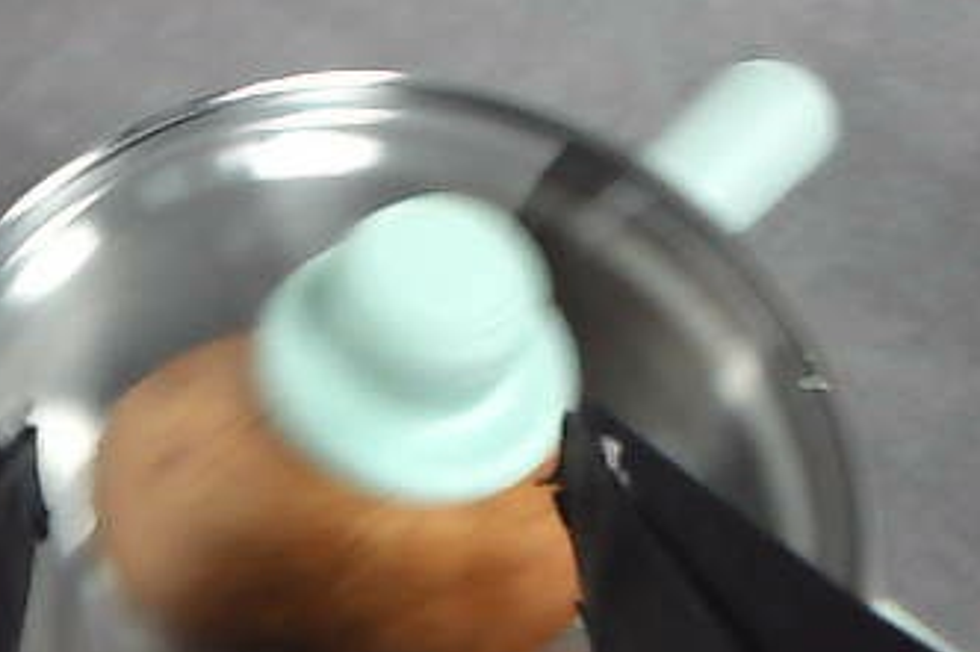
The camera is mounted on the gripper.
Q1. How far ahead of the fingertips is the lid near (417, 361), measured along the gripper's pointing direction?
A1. 6.5 cm or so.

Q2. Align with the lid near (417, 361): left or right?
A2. Right, that's it.

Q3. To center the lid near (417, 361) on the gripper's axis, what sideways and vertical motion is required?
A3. Shift 1.5 cm right and 2.8 cm down.

